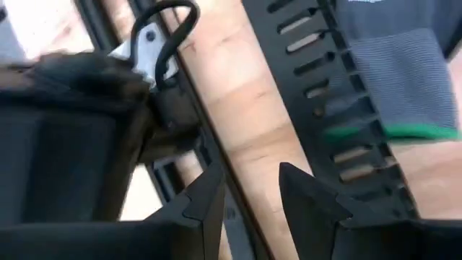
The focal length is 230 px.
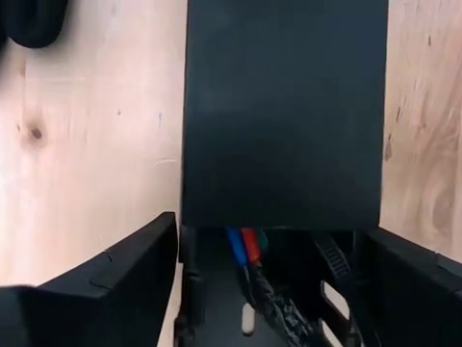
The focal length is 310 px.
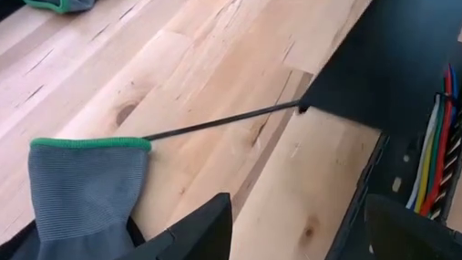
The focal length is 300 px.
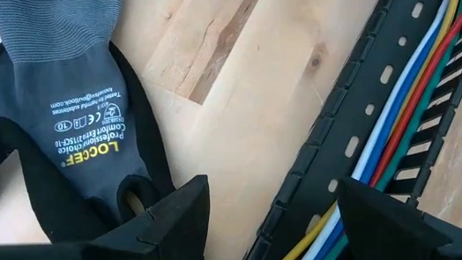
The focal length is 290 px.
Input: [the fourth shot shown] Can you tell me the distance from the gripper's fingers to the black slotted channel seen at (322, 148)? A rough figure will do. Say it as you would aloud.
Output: six centimetres
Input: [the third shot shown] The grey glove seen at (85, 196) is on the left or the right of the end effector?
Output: left
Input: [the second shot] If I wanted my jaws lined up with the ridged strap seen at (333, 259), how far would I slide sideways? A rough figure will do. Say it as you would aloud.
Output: right by two centimetres
